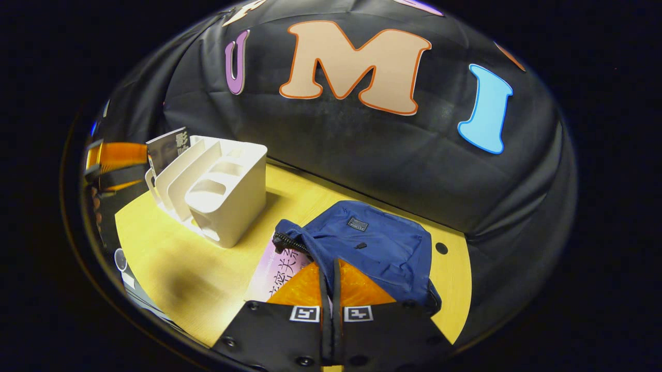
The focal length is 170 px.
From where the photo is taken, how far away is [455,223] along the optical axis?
444 millimetres

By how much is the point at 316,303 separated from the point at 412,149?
39.7 centimetres

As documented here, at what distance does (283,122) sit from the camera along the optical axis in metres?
0.440

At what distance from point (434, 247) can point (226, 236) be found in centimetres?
53.0

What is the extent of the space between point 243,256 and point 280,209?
0.588 ft

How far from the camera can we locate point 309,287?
0.305 feet

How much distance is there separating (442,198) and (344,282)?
0.444 metres

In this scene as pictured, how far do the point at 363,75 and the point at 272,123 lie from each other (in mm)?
319

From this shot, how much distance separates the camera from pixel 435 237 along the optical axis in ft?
1.398

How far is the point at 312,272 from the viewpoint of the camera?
4.47 inches

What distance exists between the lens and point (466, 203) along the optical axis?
37.8 centimetres

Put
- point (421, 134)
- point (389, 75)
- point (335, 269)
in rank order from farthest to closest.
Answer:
1. point (421, 134)
2. point (389, 75)
3. point (335, 269)

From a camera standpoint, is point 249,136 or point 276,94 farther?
point 249,136

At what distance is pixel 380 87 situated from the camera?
278mm

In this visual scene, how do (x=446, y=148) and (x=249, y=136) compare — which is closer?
(x=446, y=148)

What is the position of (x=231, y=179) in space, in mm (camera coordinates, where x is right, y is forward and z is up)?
(-188, 274, 26)

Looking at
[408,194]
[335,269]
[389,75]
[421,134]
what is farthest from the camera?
[408,194]

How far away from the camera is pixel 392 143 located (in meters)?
0.369

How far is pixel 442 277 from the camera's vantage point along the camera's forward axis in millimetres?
311

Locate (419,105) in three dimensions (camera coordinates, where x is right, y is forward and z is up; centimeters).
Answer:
(19.1, 27.7, 21.0)

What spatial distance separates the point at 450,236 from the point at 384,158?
38.3 centimetres

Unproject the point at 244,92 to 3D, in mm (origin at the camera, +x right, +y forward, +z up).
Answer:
(-283, 395, 364)
